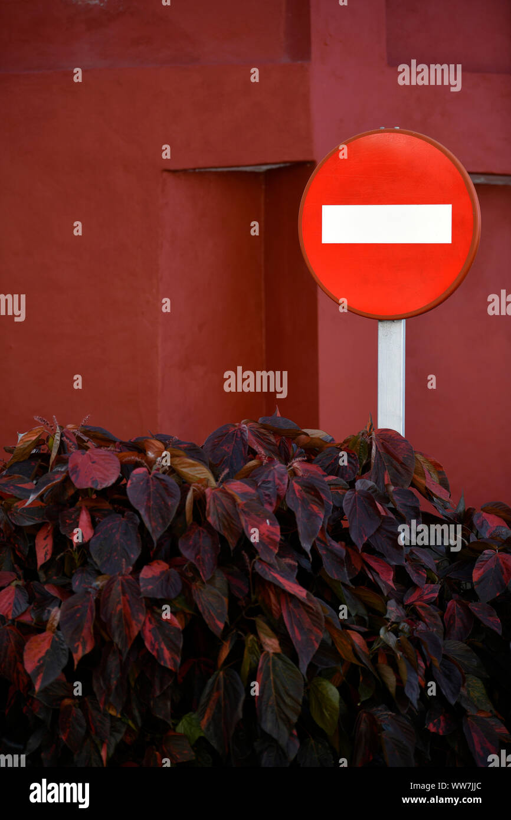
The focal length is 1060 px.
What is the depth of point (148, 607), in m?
2.68
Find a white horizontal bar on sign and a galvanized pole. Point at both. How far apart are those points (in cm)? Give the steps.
White horizontal bar on sign: pixel (386, 223), depth: about 331.1 cm
Galvanized pole: pixel (391, 374), depth: about 333.6 cm
Offset across the image: about 47.2 cm
Depth offset = 333.6 - 331.1 = 2.5 cm
Straight-line distance = sqrt(offset across the image^2 + depth offset^2) = sqrt(47.2^2 + 2.5^2) = 47.3 cm
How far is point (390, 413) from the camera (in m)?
3.34
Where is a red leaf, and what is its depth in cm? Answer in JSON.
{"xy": [278, 695], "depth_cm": 264.1}
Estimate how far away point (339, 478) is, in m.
2.96
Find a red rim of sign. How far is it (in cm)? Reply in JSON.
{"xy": [473, 236], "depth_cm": 326.2}
